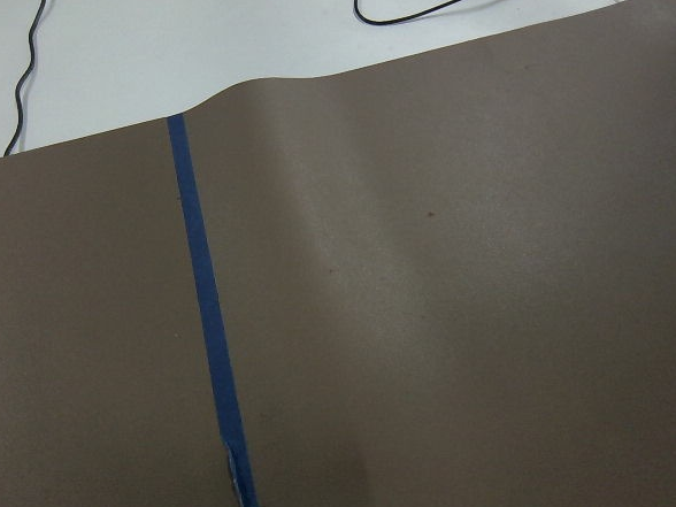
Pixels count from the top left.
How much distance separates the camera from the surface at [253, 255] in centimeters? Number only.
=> 27.6
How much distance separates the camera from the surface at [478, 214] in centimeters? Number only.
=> 28.0
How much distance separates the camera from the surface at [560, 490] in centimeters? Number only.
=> 21.4
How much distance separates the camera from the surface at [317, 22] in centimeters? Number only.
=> 52.0
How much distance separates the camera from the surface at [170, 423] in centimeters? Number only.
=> 23.8
